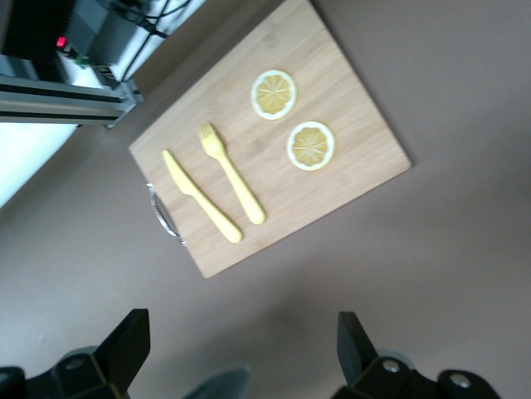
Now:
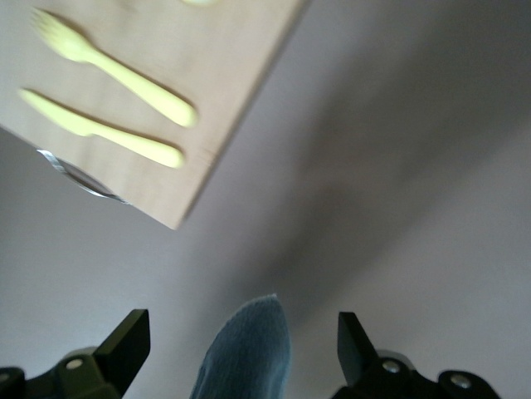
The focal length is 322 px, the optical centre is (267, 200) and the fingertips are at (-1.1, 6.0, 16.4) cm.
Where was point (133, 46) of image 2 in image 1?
[249, 166]
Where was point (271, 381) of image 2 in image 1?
out of view
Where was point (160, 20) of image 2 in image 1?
[273, 163]
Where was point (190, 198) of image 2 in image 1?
[229, 264]
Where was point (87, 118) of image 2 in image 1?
[194, 185]
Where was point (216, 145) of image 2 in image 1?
[266, 244]
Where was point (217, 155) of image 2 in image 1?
[262, 249]
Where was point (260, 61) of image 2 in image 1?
[319, 214]
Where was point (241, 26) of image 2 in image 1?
[318, 191]
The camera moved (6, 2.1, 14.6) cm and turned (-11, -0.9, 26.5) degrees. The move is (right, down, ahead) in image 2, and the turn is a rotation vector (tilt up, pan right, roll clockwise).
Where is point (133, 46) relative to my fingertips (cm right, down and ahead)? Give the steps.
Match in image 1: (249, 166)
Lens distortion: small
Corrected for the turn = (249, 166) rotated by (11, 0.9, -26.5) degrees = (225, 115)
Parallax in x = 225 - 133 = 92 px
Pixels from centre = 225 - 267 = -42 px
Depth = (focal length × move right - pixels from centre × move ahead) / parallax = (322 × 6 - (-42) × 14.6) / 92 = (1932 - (-613.2)) / 92 = 2545.2 / 92 = 27.7 cm
Right of the camera ≈ -11.6 cm
Down from the camera ≈ -13.3 cm
From the fingertips = (right, down, depth) - fingertips = (-11.6, -13.3, 27.7) - (-1.1, 6.0, 16.4) = (-10.5, -19.3, 11.3) cm
If I closed now, would that point be between the fingertips? no
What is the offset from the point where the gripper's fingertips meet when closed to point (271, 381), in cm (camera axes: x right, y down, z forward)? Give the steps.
Match in image 1: out of view, so can't triangulate
Depth by eye ≈ 17.4 cm
Right of the camera = (x - centre x) × depth / focal length = (271 - 267) × 17.4 / 322 = 0.2 cm
Down from the camera = (y - centre y) × depth / focal length = (381 - 200) × 17.4 / 322 = 9.8 cm
From the fingertips = (right, down, depth) - fingertips = (0.2, 9.8, 17.4) - (-1.1, 6.0, 16.4) = (1.3, 3.8, 1.0) cm
If I closed now, would that point be between the fingertips? no
